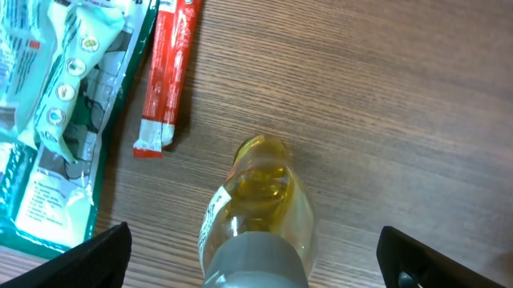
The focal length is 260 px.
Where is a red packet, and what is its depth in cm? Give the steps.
Pixel: (179, 11)
Edges: (150, 75), (182, 81)
Apparent span = √((182 - 150)² + (81 - 75)²) = 33 px
Real span ≈ 2.5 cm
Depth = focal length · real span / apparent span = 260 · 2.5 / 33 = 19.7 cm
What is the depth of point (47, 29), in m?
0.177
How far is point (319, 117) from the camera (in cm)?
21.2
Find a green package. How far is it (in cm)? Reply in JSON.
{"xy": [50, 189], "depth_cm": 21.9}
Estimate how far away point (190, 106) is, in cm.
21.6
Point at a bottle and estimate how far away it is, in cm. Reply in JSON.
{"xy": [257, 247], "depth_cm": 8.0}
